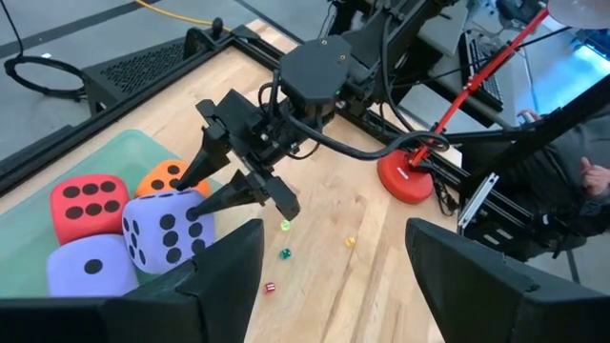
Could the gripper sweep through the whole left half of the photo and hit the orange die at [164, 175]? Yes.
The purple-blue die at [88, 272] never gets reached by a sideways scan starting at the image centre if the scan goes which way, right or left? Right.
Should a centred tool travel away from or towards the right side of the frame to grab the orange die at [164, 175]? Away from.
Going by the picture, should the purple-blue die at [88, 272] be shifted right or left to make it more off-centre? Left.
